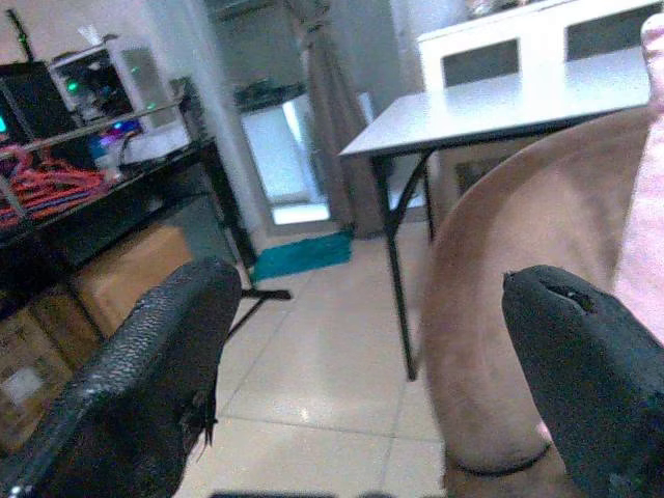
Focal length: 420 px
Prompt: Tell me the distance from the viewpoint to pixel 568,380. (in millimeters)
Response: 76

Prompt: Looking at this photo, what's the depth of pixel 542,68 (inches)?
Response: 47

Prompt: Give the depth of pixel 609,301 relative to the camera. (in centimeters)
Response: 8

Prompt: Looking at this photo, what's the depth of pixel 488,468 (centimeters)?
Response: 55

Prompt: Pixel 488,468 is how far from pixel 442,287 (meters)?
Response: 0.24

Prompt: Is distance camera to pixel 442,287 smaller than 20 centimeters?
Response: No.

